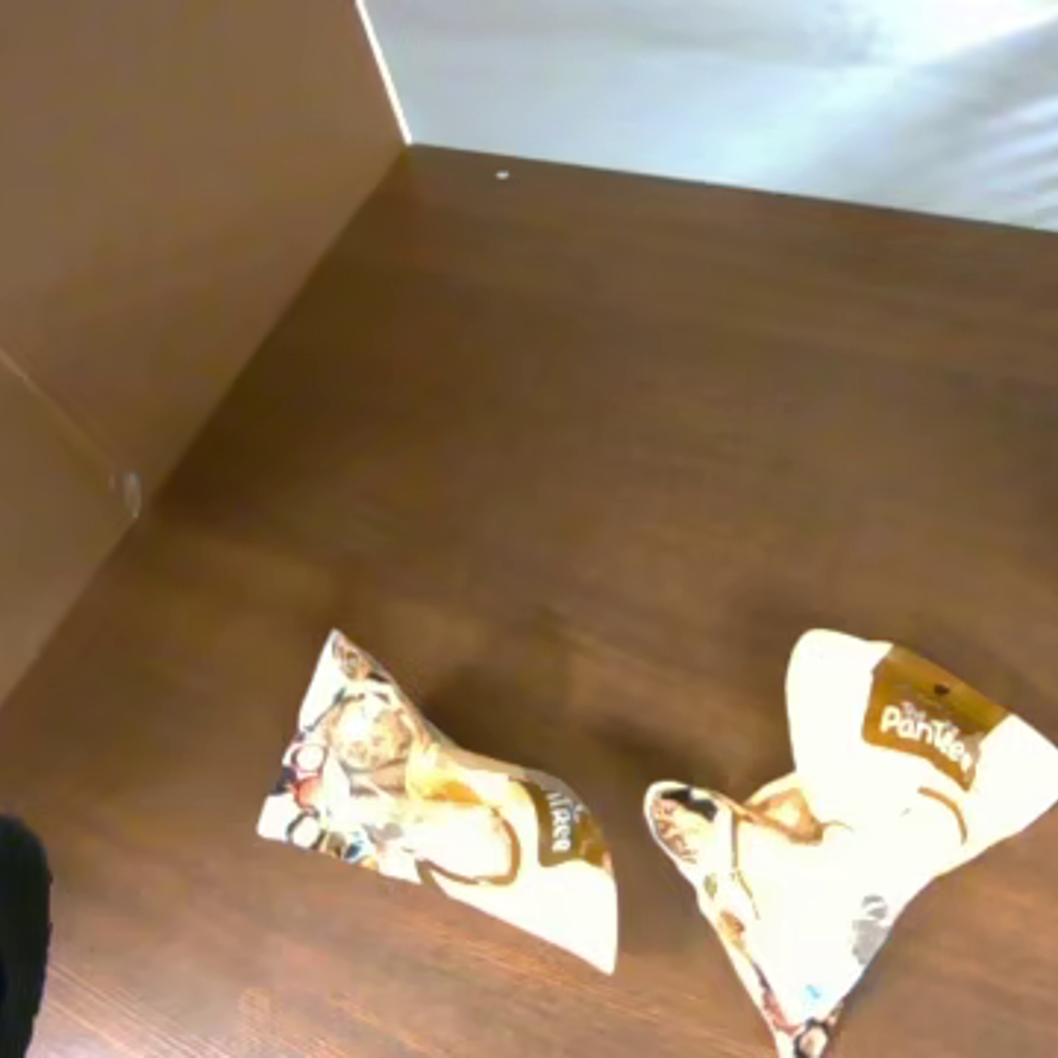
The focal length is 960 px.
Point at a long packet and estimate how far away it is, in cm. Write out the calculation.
Position in the image: (430, 812)
Edge pixels: (298, 734), (610, 857)
Size in the image = √((610 - 298)² + (857 - 734)²) = 335 px
True size ≈ 18.0 cm
Depth = focal length × true size / size in the image = 960 × 18.0 / 335 = 51.6 cm
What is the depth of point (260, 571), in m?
0.643
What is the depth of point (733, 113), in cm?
72.3
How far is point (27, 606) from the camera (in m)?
0.620
